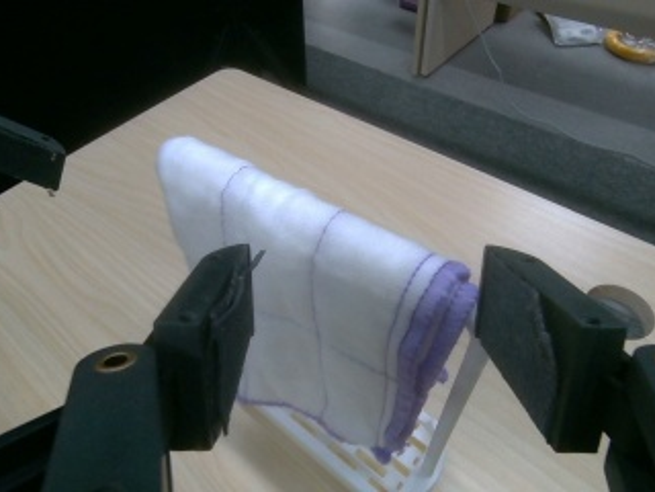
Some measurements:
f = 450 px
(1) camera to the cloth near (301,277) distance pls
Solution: roughly 6.2 inches
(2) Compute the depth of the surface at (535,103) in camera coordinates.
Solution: roughly 61.3 inches
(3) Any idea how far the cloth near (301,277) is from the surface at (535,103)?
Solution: roughly 65.4 inches
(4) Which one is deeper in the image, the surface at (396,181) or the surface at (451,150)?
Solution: the surface at (451,150)
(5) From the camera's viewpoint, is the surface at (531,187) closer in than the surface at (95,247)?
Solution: no
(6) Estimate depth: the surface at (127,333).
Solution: roughly 14.0 inches
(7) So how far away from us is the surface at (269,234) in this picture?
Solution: roughly 6.2 inches
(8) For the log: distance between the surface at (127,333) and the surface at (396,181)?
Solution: roughly 11.1 inches
